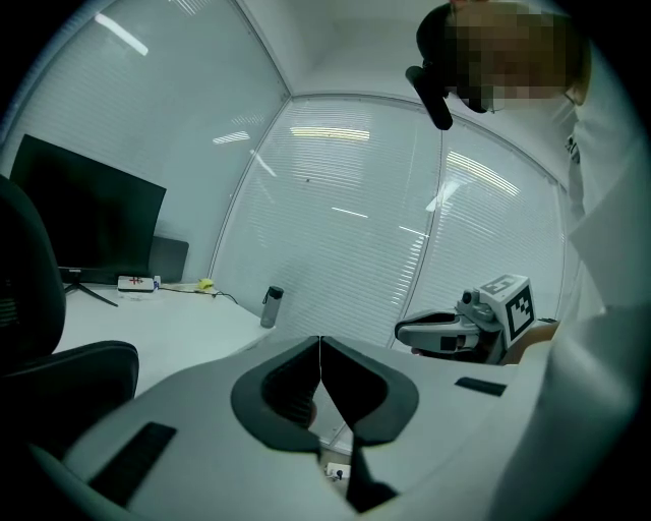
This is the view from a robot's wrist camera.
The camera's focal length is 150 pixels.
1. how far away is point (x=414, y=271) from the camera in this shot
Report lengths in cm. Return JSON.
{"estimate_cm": 65.5}
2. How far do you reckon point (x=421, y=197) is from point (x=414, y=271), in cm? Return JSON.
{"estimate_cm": 37.6}
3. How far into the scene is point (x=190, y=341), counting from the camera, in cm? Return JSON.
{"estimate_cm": 37.8}
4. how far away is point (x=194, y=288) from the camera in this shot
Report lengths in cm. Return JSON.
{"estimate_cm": 72.4}
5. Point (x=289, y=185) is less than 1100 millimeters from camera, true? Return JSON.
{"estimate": true}
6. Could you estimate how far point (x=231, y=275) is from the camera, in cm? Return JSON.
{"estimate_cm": 89.4}
